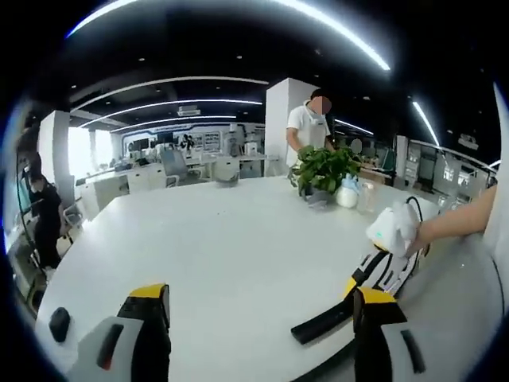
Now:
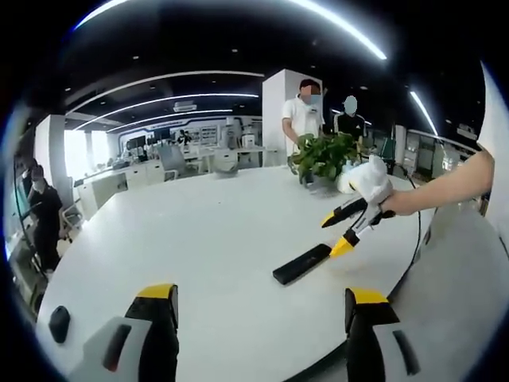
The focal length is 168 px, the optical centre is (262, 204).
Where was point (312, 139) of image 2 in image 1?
[312, 152]
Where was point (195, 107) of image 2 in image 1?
[199, 111]
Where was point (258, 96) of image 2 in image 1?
[262, 104]
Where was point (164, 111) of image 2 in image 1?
[168, 115]
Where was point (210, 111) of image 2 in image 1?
[213, 117]
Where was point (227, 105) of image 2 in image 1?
[230, 111]
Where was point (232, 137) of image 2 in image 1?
[235, 144]
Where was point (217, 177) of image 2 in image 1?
[218, 186]
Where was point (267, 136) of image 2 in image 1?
[269, 144]
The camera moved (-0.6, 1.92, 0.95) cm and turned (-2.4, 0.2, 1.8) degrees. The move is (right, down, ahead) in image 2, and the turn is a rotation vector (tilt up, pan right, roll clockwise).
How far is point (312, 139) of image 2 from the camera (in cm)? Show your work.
In image 1: (312, 152)
Lens distortion: too large to triangulate
Estimated depth ≈ 75.4 cm
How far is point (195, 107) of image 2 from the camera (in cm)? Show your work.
In image 1: (199, 111)
Lens distortion: too large to triangulate
Estimated depth ≈ 452.1 cm
